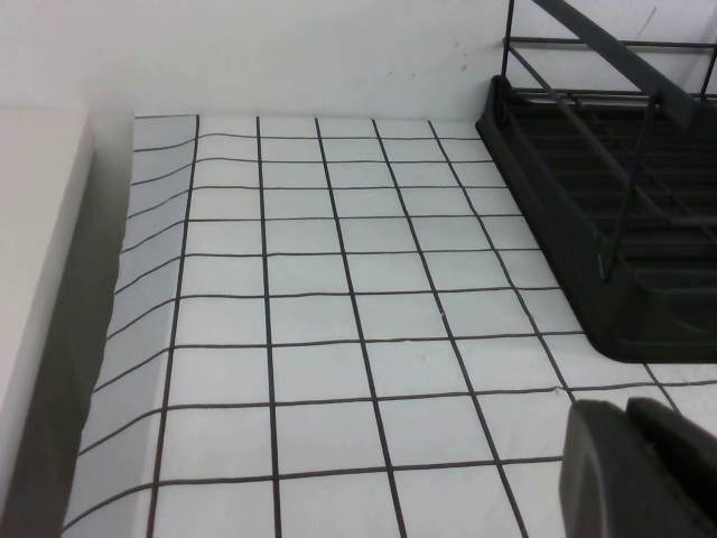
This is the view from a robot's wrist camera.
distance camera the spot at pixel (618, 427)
About 100 mm.
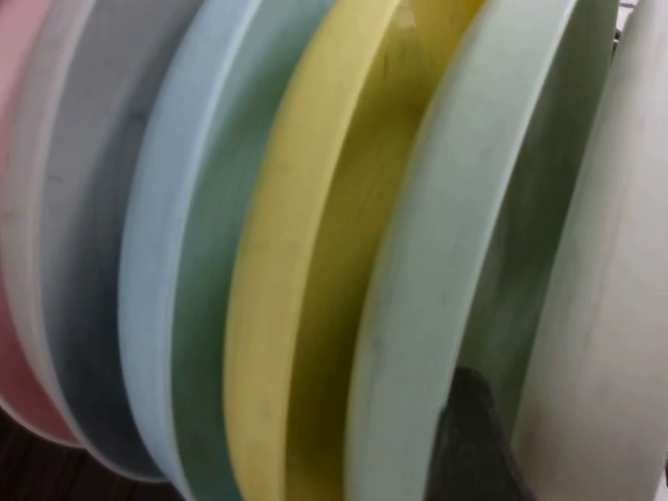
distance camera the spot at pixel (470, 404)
About 97 mm.
